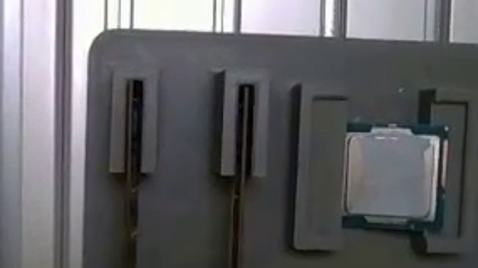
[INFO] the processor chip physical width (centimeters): 3.2
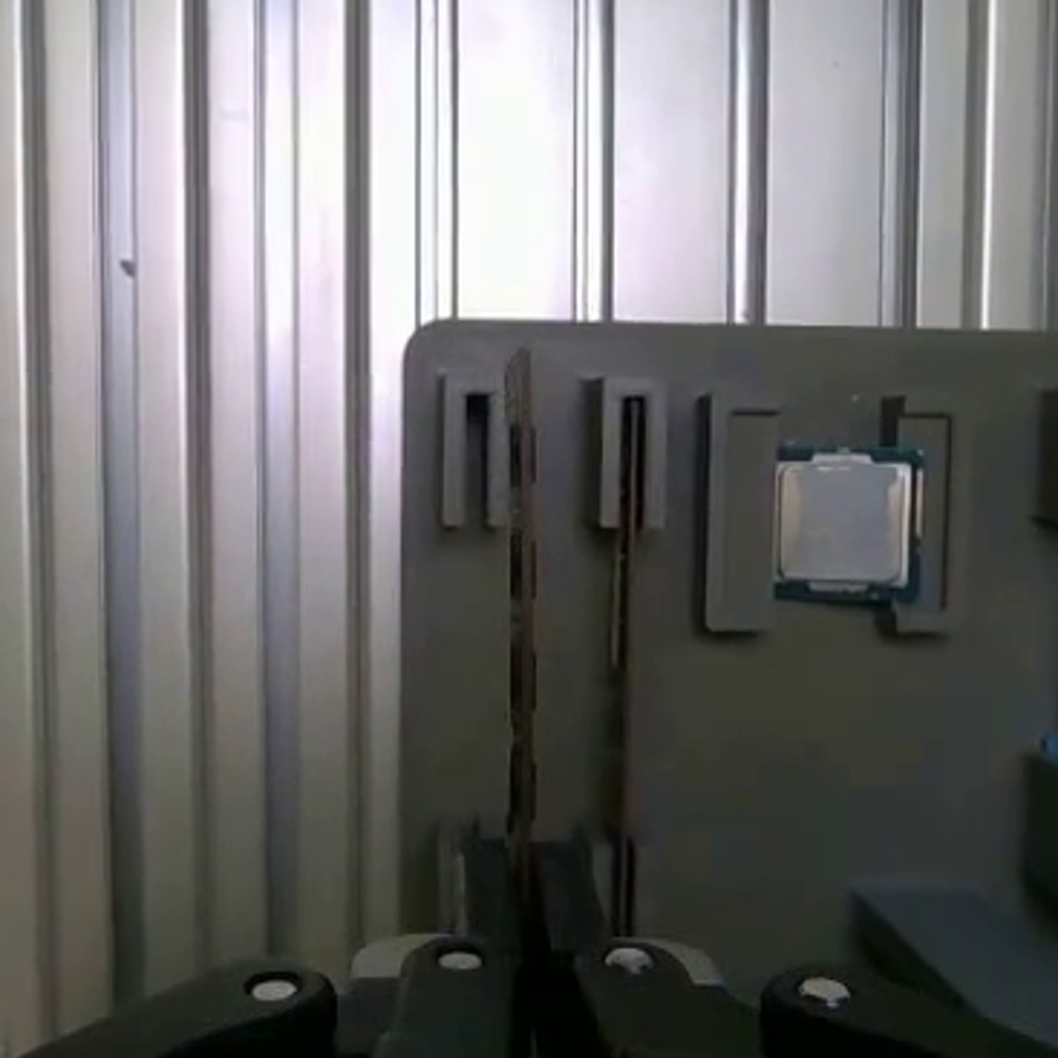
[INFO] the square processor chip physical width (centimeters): 3.3
